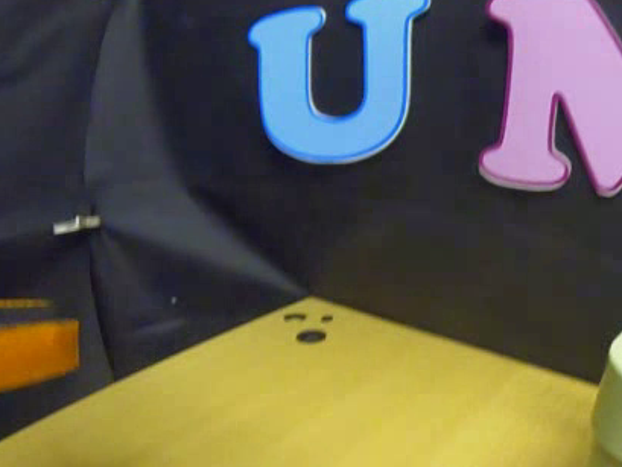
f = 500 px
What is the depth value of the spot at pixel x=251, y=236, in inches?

Somewhere near 37.3 in.

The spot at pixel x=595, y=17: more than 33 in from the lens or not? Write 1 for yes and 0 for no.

0

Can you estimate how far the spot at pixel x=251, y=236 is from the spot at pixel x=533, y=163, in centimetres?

My estimate is 55.8 cm.

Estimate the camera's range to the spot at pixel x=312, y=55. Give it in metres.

Maybe 0.668 m.

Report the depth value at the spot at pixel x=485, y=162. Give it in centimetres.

That's 58.7 cm.

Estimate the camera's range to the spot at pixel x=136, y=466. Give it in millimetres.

498 mm.

